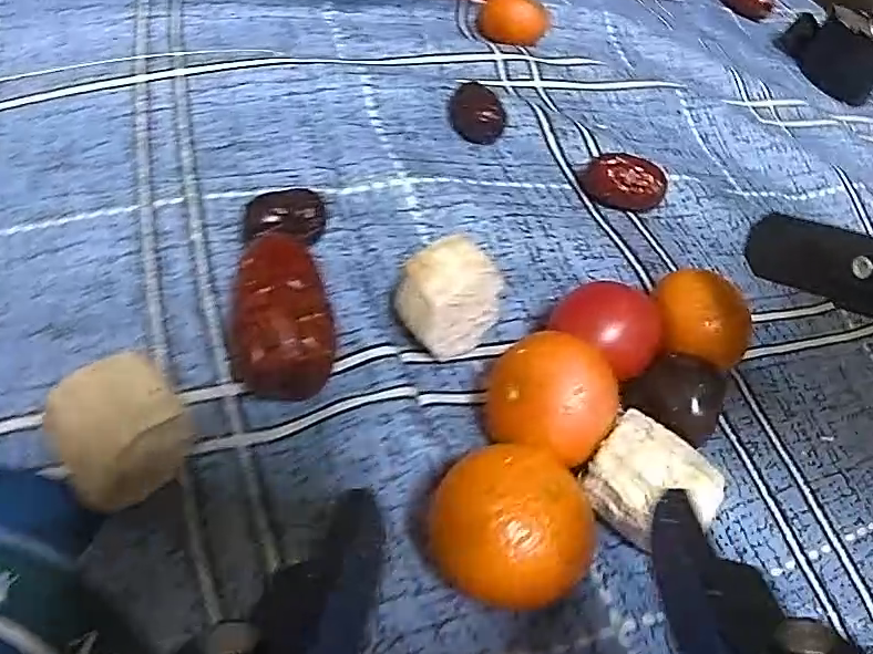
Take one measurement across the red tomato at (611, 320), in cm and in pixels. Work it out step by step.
True span ≈ 2.9 cm
Edges: (572, 291), (656, 354)
Apparent span = √((656 - 572)² + (354 - 291)²) = 105 px
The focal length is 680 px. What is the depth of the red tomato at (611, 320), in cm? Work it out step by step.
Depth = focal length · true span / apparent span = 680 · 2.9 / 105 = 18.8 cm
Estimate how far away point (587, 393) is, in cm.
15.6
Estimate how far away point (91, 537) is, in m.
0.124
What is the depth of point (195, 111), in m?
0.220
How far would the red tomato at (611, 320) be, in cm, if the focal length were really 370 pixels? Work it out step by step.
Depth = focal length · true span / apparent span = 370 · 2.9 / 105 = 10.2 cm
